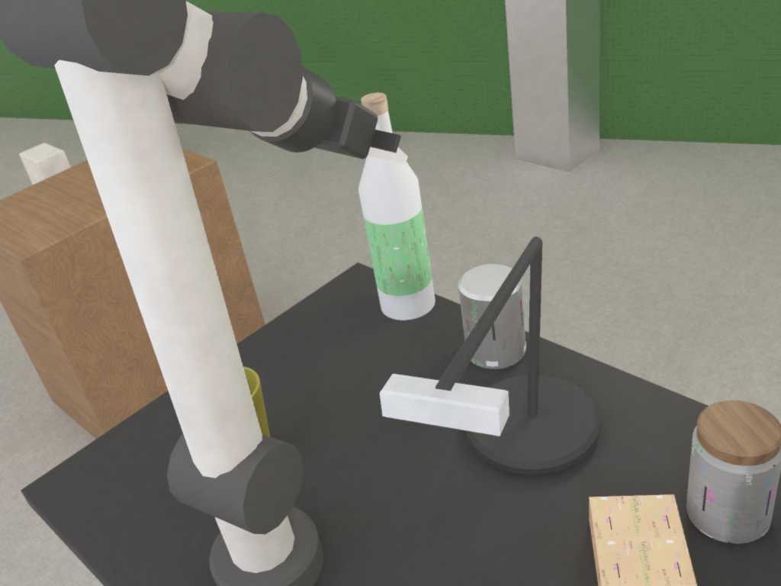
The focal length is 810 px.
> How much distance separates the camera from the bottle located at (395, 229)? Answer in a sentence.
From the viewpoint of this photo, the bottle located at (395, 229) is 1008 millimetres away.
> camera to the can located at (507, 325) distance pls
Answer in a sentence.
The camera sees the can located at (507, 325) at a depth of 940 millimetres.
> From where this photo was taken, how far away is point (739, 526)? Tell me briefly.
The distance from the camera to point (739, 526) is 716 millimetres.
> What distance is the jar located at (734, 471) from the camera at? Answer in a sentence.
The scene depth at the jar located at (734, 471) is 681 millimetres.
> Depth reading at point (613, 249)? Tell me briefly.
The distance between the lens and point (613, 249) is 2586 millimetres.
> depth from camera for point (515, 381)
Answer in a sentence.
In this image, the depth of point (515, 381) is roughly 931 millimetres.
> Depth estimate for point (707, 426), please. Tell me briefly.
By my estimate, point (707, 426) is 701 millimetres from the camera.
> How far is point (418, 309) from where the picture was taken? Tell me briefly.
Measured from the camera, point (418, 309) is 1083 millimetres away.
